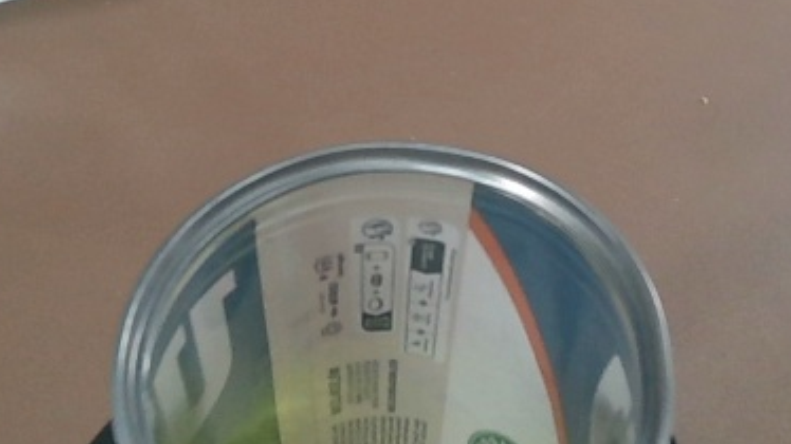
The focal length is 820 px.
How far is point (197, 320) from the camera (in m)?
0.137
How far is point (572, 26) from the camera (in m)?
0.561
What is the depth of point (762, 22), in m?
0.625
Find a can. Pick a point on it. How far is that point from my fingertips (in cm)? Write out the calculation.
Where the fingertips would meet: at (397, 441), depth ≈ 16.4 cm
Can: at (392, 343), depth ≈ 16.0 cm
Forward = object depth − fingertip depth = 16.0 − 16.4 = -0.4 cm
Right of the fingertips ≈ -0.1 cm
Down from the fingertips ≈ -2.1 cm
Straight-line distance = √(forward² + right² + down²) = √((-0.4)² + (-0.1)² + (-2.1)²) = 2.1 cm
